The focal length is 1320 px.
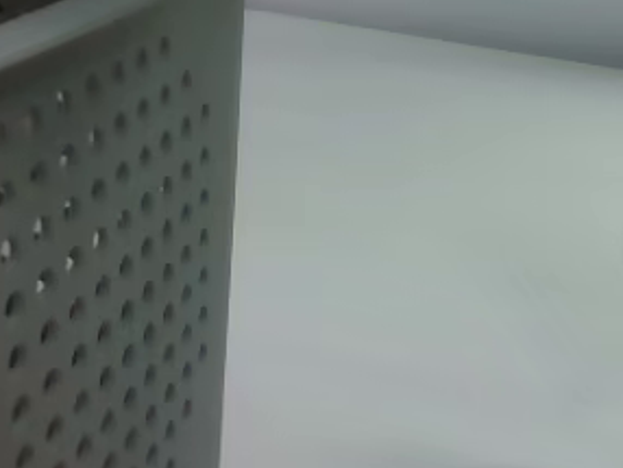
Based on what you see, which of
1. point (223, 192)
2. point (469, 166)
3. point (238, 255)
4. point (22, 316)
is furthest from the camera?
point (469, 166)

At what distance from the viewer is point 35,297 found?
240mm

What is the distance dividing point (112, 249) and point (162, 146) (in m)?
0.03

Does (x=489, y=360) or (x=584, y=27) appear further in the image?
(x=584, y=27)

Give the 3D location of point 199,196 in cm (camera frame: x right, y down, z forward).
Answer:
(-2.5, -0.8, 30.7)

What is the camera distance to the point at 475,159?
2.065ft

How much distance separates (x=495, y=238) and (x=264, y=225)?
0.10 m

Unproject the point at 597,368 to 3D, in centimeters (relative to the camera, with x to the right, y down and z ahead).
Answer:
(9.7, 4.6, 44.5)

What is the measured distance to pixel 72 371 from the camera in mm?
258

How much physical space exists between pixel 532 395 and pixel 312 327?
0.277 feet

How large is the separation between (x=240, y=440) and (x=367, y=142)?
271 millimetres

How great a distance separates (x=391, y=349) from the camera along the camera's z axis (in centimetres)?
45.5

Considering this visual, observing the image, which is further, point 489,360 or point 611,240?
point 611,240

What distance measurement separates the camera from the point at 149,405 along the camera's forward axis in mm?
296

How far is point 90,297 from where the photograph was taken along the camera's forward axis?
0.854 ft

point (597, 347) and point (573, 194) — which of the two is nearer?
point (597, 347)

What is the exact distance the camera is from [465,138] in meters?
0.66

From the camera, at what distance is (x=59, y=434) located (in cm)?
25.7

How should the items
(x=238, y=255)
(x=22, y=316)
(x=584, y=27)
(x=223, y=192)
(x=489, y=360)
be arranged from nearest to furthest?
(x=22, y=316) < (x=223, y=192) < (x=489, y=360) < (x=238, y=255) < (x=584, y=27)

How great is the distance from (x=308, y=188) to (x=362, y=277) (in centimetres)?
9.1

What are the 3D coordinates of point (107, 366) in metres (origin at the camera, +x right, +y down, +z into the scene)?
(-0.041, 0.027, 0.273)

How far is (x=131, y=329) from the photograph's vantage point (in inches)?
11.06

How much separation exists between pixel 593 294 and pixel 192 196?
239mm
